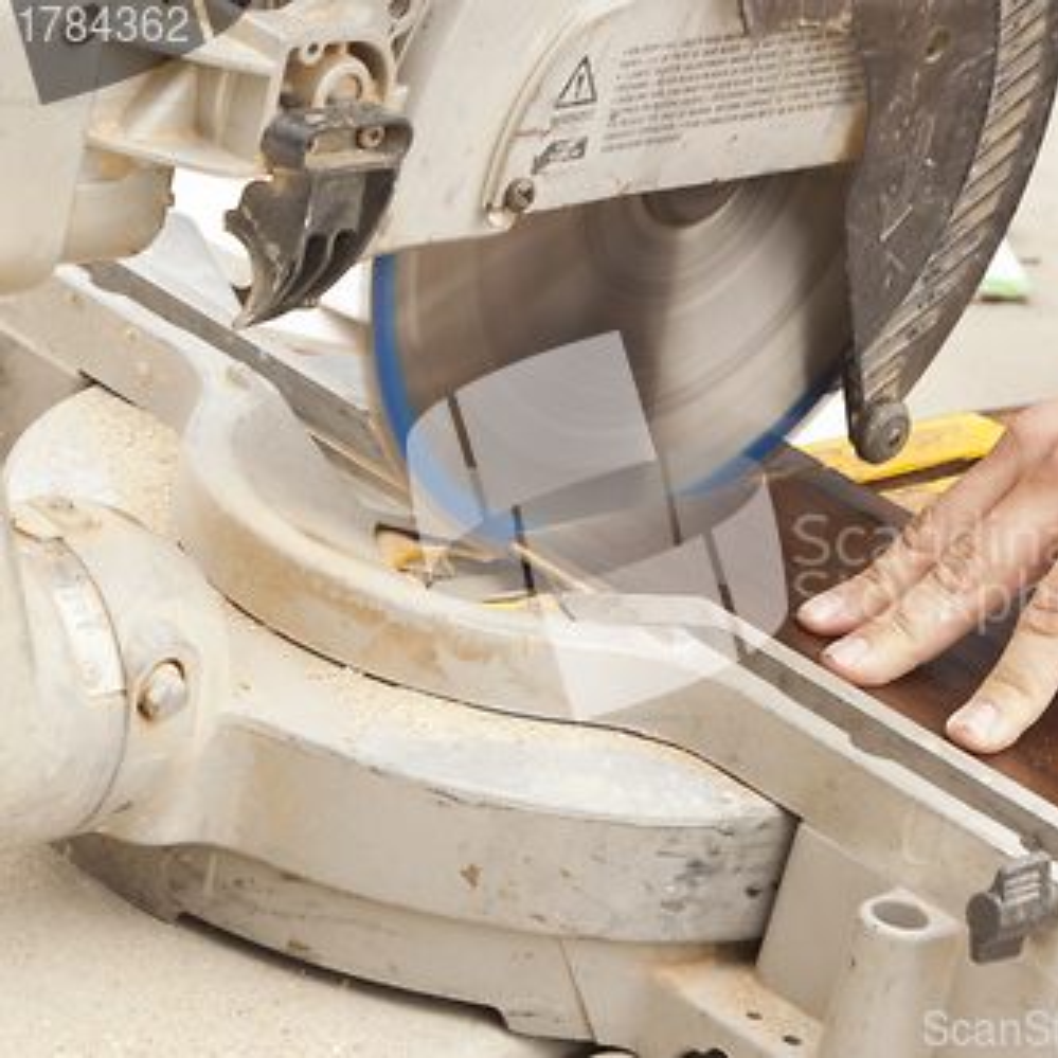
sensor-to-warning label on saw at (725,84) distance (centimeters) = 97
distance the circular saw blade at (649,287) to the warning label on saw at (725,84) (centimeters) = 13
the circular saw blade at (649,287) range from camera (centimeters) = 108
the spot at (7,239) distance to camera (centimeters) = 83
